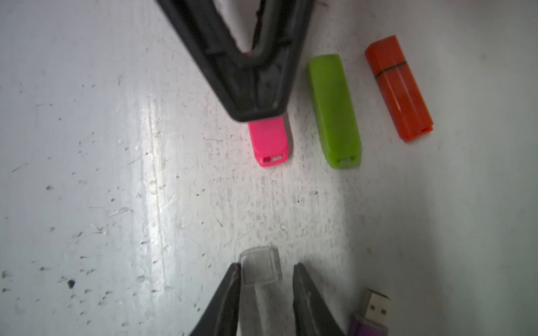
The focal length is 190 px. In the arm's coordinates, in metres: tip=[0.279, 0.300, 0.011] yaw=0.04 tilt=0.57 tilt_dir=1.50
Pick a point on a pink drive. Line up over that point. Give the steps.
Pink drive: pixel (268, 130)
Going straight down, the gripper lands at: (267, 271)
Error right in the image: about -0.001 m
Error up in the image: about 0.067 m
Image right, in the arm's axes = (cos(yaw), sin(yaw)) = (cos(0.04), sin(0.04)) = (0.999, 0.040)
Image up, in the arm's axes = (-sin(yaw), cos(yaw)) = (-0.040, 0.999)
Move = error right * image right + error up * image up = -0.001 * (0.999, 0.040) + 0.067 * (-0.040, 0.999) = (-0.004, 0.067) m
Target = tip + move = (0.279, 0.300) + (-0.004, 0.067) = (0.275, 0.367) m
Length of the move = sqrt((-0.004)^2 + 0.067^2) = 0.067 m
Lined up to begin with (within 0.02 m)? 0.067 >= 0.02, so no
